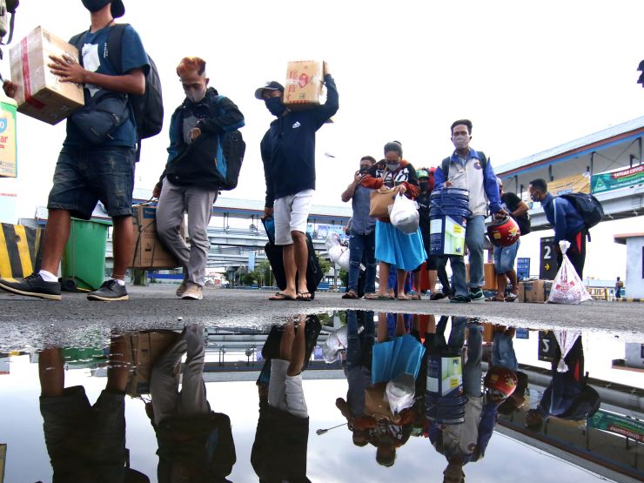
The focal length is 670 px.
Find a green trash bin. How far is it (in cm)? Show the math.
Location: (84, 255)
Edge pixels: (77, 291), (92, 219)
Span in the image = √((92 − 77)² + (291 − 219)²) = 74 px
Real span ≈ 45.4 cm
Distance from the camera = focal length × real span ÷ span in the image = 670 × 45.4 ÷ 74 = 411.1 cm
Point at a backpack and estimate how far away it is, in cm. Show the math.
Location: (136, 102)
Edge pixels: (108, 35), (158, 133)
Span in the image = √((158 − 108)² + (133 − 35)²) = 110 px
Real span ≈ 49.9 cm
Distance from the camera = focal length × real span ÷ span in the image = 670 × 49.9 ÷ 110 = 303.9 cm
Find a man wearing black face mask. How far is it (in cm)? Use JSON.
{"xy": [85, 155], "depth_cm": 287.9}
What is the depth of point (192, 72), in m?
3.21
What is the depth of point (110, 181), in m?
2.83
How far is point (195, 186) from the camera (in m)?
3.18
